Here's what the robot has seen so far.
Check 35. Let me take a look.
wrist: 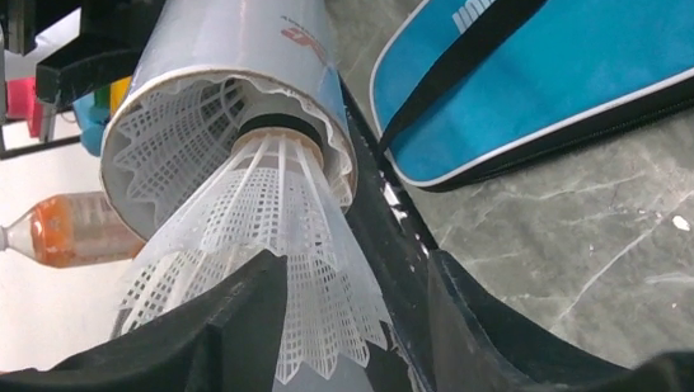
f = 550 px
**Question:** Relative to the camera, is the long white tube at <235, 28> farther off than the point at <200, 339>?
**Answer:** yes

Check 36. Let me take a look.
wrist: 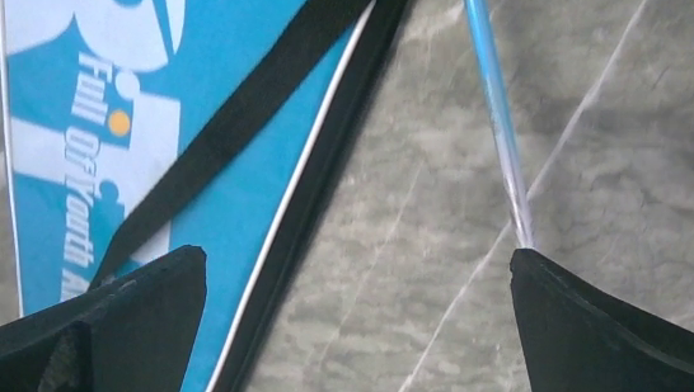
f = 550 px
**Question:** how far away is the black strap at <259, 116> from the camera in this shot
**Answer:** 23.5 centimetres

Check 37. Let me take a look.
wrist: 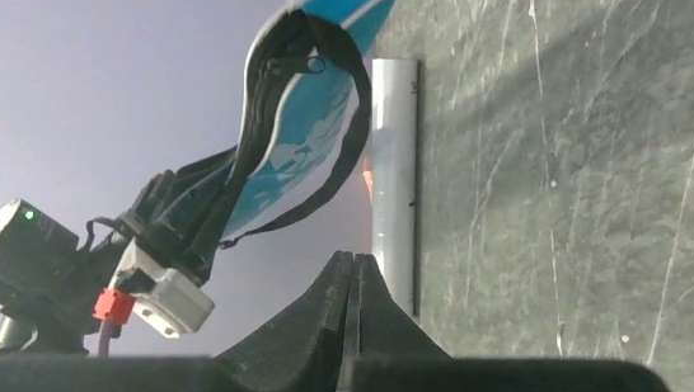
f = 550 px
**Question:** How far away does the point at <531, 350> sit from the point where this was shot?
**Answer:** 52.3 centimetres

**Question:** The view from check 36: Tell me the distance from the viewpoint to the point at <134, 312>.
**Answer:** 10.9 centimetres

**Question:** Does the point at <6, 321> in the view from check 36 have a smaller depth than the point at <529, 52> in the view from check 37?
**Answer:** yes

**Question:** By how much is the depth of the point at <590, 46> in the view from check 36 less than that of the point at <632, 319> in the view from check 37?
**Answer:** 19.7 centimetres

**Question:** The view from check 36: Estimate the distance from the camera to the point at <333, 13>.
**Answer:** 20.9 centimetres

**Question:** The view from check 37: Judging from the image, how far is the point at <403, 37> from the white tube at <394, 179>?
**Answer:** 22.3 centimetres

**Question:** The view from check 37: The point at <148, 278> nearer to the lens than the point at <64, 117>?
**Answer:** yes

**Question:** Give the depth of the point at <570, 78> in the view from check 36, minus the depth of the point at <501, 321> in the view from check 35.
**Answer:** 10.5 centimetres

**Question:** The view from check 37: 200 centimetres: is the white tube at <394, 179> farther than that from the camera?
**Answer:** no

